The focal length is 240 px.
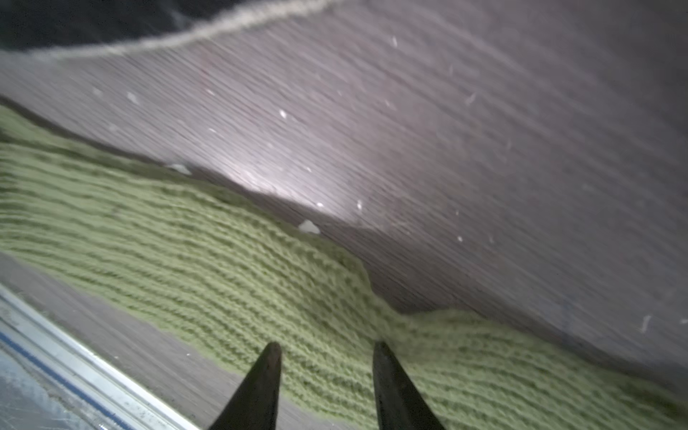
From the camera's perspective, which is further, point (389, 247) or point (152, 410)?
point (152, 410)

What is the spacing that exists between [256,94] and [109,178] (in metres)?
0.09

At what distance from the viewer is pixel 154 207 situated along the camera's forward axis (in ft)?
0.39

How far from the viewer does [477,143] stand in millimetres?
90

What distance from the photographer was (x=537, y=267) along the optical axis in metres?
0.10

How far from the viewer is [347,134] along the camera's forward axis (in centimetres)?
10.0

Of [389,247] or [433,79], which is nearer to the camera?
[433,79]

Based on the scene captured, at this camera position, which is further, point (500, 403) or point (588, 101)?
point (500, 403)

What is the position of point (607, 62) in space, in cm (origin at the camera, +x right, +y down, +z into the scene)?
(8.5, -4.4, 7.5)

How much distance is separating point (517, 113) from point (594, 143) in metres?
0.03

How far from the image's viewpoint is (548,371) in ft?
0.33

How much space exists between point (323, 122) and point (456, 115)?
0.05 m

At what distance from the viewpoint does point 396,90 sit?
0.09 metres

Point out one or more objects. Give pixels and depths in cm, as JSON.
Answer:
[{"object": "scarf", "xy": [223, 268], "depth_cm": 12.2}]

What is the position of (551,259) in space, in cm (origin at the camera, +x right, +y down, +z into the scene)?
(8.7, 1.7, 9.7)

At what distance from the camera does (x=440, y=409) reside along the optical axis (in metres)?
0.12

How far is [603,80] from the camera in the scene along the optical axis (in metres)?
0.08
